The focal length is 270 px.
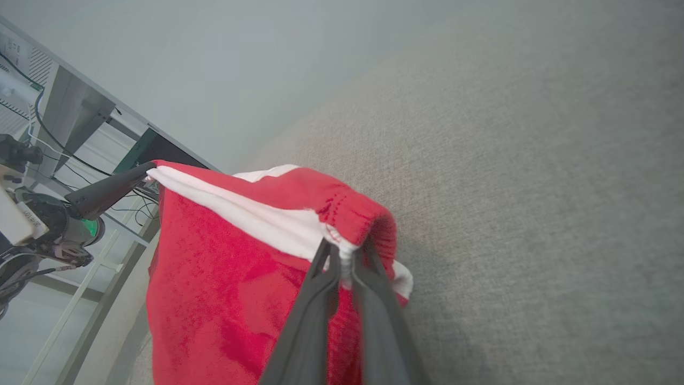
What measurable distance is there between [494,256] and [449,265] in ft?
0.06

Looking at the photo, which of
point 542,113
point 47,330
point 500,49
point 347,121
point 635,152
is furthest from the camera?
point 47,330

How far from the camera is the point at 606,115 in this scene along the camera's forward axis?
0.384 ft

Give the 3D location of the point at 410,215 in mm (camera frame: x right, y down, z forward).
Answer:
(40, 14, 154)

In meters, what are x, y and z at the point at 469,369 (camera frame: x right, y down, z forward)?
(0.048, 0.067, 0.094)

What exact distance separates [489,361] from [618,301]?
4.6 centimetres

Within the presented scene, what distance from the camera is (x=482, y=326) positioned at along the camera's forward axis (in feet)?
0.33

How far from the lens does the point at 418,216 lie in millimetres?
150

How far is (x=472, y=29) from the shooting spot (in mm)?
249

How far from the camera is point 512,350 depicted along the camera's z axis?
8.9 centimetres

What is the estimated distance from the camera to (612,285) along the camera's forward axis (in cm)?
8.2

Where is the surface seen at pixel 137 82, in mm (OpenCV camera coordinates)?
(-481, -258, 631)

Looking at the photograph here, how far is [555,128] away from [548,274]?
76mm

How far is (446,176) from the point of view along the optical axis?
0.508ft

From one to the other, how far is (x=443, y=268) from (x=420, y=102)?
15.3 cm

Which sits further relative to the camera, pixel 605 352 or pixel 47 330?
pixel 47 330

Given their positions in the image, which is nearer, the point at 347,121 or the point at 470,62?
the point at 470,62

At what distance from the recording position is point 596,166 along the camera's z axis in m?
0.11

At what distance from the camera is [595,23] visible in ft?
0.51

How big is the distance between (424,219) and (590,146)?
79 mm

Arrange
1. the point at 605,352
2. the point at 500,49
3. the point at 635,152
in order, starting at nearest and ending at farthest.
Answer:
the point at 605,352 → the point at 635,152 → the point at 500,49

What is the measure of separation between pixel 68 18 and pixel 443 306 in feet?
2.87

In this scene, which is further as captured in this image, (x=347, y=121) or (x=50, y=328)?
(x=50, y=328)
